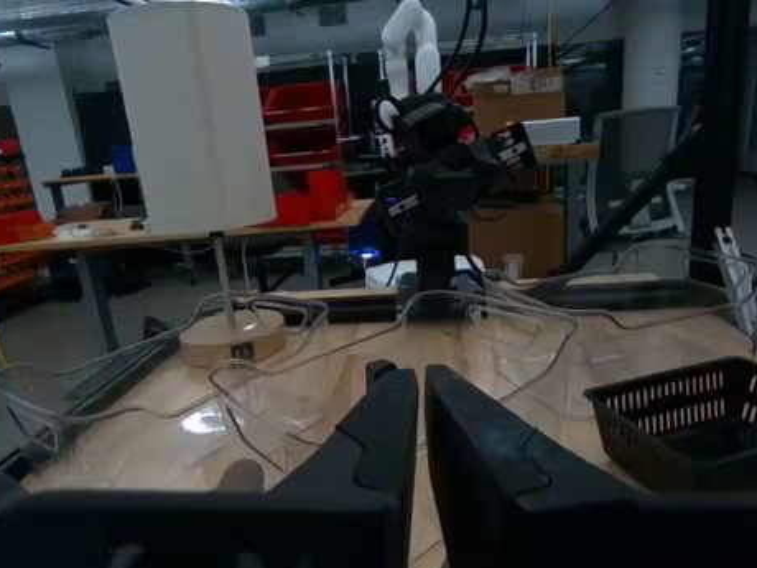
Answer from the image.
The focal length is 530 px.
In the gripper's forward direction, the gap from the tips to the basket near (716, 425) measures 11.5 inches.
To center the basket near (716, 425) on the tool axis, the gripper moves 10.9 inches right and 7.8 inches down.
